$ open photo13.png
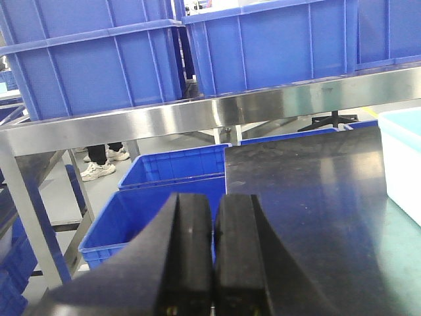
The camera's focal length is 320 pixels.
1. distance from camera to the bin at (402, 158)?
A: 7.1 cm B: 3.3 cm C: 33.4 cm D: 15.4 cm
C: 33.4 cm
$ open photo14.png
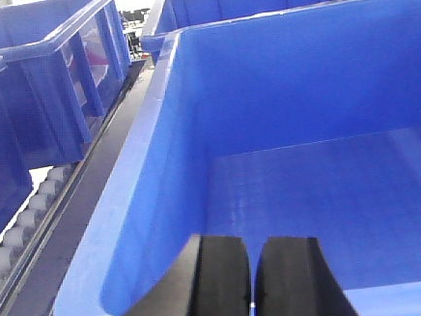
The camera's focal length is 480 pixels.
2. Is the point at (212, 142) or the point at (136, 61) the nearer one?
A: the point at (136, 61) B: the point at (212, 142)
B: the point at (212, 142)
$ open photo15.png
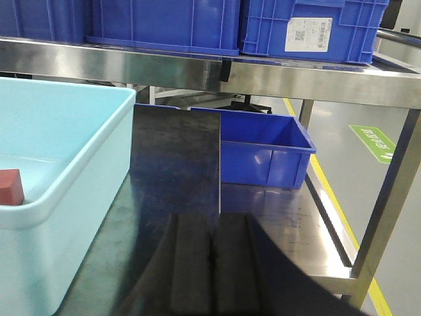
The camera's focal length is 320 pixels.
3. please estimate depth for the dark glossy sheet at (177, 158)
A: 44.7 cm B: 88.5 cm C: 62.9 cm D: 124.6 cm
A: 44.7 cm
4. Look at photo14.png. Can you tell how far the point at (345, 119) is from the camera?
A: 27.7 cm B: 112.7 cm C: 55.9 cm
C: 55.9 cm
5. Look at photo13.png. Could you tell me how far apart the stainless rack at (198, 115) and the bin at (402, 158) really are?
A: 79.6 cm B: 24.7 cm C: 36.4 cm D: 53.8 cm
C: 36.4 cm
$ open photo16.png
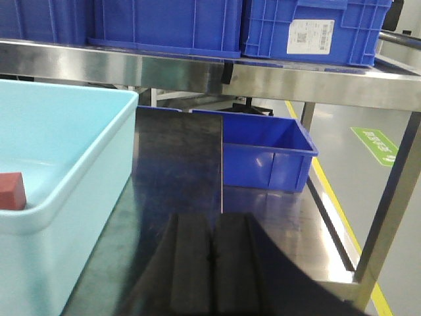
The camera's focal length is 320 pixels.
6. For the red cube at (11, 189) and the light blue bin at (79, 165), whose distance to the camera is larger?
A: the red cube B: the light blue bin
A: the red cube
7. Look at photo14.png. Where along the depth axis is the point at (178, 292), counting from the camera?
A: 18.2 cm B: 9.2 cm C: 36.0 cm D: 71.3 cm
B: 9.2 cm
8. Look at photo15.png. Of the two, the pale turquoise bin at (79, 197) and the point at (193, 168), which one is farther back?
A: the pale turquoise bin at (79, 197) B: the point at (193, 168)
B: the point at (193, 168)
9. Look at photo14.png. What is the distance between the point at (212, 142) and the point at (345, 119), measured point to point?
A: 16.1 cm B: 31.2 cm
A: 16.1 cm
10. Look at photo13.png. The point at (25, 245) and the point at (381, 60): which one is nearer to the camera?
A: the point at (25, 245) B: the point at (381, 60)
B: the point at (381, 60)
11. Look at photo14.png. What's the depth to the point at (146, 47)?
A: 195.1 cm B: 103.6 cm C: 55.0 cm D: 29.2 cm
C: 55.0 cm
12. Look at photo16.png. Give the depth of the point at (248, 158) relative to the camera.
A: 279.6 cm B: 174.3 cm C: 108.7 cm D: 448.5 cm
C: 108.7 cm
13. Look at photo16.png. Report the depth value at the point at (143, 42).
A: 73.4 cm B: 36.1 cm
A: 73.4 cm
